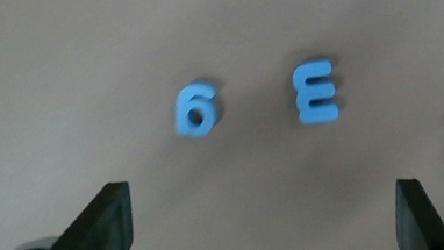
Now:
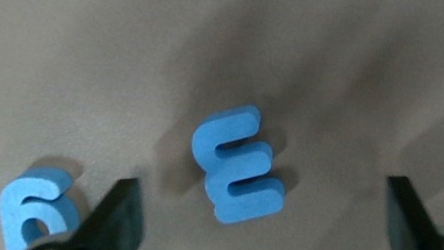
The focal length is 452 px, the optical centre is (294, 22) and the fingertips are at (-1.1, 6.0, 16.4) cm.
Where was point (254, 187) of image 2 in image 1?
[324, 104]
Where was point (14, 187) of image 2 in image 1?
[186, 90]
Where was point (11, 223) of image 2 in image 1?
[182, 112]
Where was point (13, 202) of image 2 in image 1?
[185, 99]
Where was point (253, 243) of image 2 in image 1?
[318, 136]
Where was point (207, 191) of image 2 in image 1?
[297, 103]
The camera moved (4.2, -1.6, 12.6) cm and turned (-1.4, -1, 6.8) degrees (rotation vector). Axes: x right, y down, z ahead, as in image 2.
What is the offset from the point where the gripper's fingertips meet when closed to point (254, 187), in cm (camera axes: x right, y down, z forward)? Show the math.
In image 1: (324, 104)
Lens distortion: small
Without the rotation = (324, 104) rotated by (1.4, 1, -6.8) degrees = (341, 88)
Parallax in y = 88 - 187 = -99 px
Pixels from centre = 88 - 22 = 66 px
Depth = (focal length × move down - pixels from centre × move ahead) / parallax = (452 × (-1.6) - 66 × 12.6) / (-99) = (-723.2 - 831.6) / (-99) = -1554.8 / (-99) = 15.7 cm
Right of the camera = (x - centre x) × depth / focal length = (254 - 294) × 15.7 / 452 = -1.4 cm
Down from the camera = (y - centre y) × depth / focal length = (187 - 22) × 15.7 / 452 = 5.7 cm
Offset = (right, down, depth) - fingertips = (-1.4, 5.7, 15.7) - (-1.1, 6.0, 16.4) = (-0.3, -0.3, -0.7) cm
Would the fingertips close on that exact spot? yes
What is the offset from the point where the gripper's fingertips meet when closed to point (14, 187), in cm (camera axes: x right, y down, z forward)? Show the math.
In image 1: (186, 90)
Lens distortion: small
Without the rotation = (186, 90) rotated by (1.4, 1, -6.8) degrees = (203, 90)
Parallax in x = 203 - 14 = 189 px
Pixels from centre = 203 - 294 = -91 px
Depth = (focal length × move right - pixels from centre × move ahead) / parallax = (452 × 4.2 - (-91) × 12.6) / 189 = (1898.4 - (-1146.6)) / 189 = 3045 / 189 = 16.1 cm
Right of the camera ≈ -10.1 cm
Down from the camera ≈ 6.0 cm
Offset = (right, down, depth) - fingertips = (-10.1, 6.0, 16.1) - (-1.1, 6.0, 16.4) = (-9.0, 0.0, -0.3) cm
Would the fingertips close on that exact spot? no
